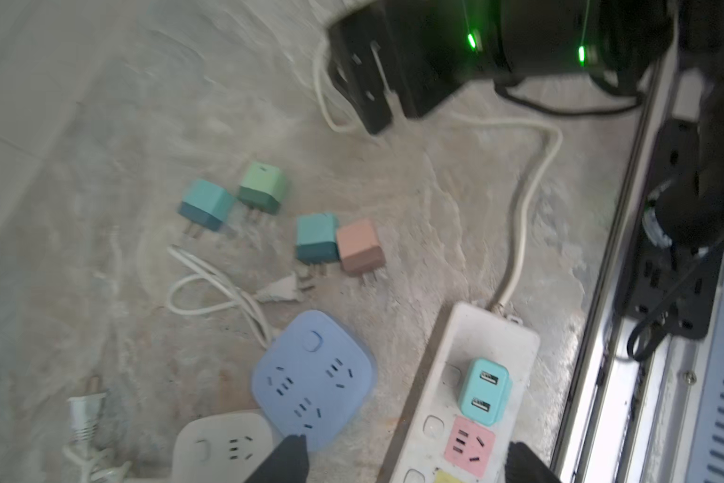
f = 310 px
If you removed whichever of the blue cube socket at (314,374) or the teal plug at (486,386) is further left in the image, which would remain?
The teal plug
For a person facing the camera, which one is on their left, the teal plug at (486,386) or the blue cube socket at (314,374)?
The teal plug
